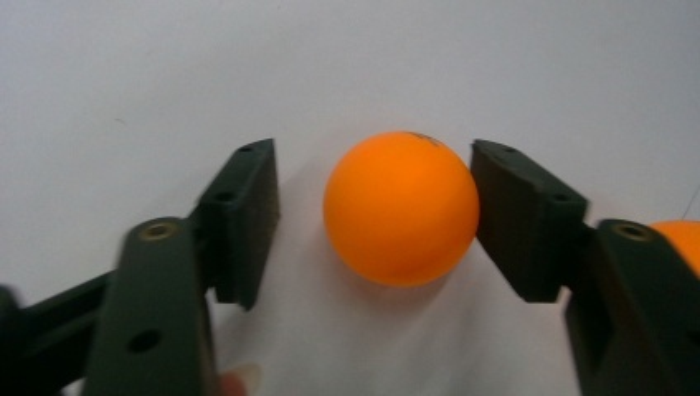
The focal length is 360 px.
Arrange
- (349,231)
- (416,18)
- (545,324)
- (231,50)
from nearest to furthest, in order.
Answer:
(349,231) < (545,324) < (231,50) < (416,18)

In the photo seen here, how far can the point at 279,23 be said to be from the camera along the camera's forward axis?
0.138 m

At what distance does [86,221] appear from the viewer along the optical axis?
0.327ft

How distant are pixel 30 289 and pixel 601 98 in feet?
0.679

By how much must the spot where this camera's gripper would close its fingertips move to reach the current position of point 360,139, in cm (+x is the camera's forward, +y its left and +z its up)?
(1.5, 0.1, 1.6)

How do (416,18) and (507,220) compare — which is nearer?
(507,220)

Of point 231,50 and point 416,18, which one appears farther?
point 416,18

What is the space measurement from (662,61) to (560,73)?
0.189ft

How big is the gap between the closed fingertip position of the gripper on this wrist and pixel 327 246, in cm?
2.2

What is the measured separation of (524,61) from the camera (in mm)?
150

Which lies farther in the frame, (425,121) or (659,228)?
(425,121)

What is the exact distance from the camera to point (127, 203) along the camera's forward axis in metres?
0.103

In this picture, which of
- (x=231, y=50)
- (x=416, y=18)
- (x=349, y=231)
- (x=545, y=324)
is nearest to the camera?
(x=349, y=231)

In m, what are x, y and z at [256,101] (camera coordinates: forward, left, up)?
(0.123, 0.032, 0.033)

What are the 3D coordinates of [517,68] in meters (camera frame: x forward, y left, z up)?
(0.148, -0.070, 0.054)

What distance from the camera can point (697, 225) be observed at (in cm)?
9.0

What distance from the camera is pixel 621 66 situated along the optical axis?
0.159m

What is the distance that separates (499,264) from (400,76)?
0.083m

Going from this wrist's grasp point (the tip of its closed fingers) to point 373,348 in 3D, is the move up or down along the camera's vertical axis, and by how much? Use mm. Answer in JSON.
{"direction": "down", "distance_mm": 46}

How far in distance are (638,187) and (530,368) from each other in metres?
0.084

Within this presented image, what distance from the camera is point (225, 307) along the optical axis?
0.316 feet

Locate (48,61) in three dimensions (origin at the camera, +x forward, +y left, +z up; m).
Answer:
(0.118, 0.100, 0.045)

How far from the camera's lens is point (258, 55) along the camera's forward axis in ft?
0.430

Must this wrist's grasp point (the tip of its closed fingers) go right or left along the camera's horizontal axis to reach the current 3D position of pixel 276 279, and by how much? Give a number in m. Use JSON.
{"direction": "left", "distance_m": 0.025}

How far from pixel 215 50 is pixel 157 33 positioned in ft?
0.071

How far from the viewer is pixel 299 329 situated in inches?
3.82

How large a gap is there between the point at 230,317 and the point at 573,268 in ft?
0.271
